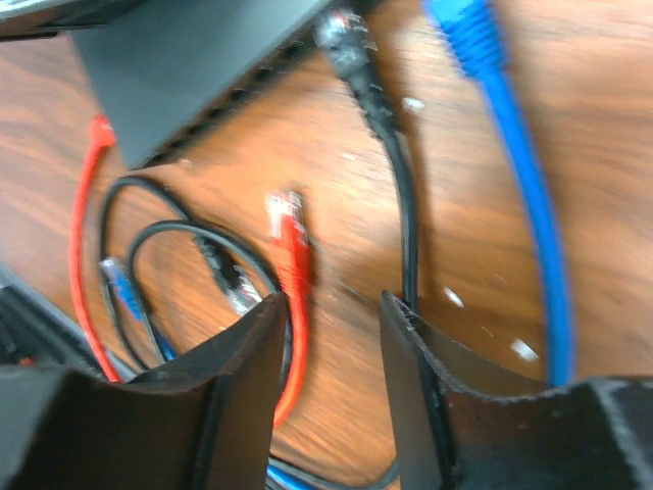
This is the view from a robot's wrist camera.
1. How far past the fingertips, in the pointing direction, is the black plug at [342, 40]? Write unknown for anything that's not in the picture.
3.8 cm
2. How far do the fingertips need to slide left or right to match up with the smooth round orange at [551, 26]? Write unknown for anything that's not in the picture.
unknown
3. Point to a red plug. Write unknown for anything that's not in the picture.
[290, 223]
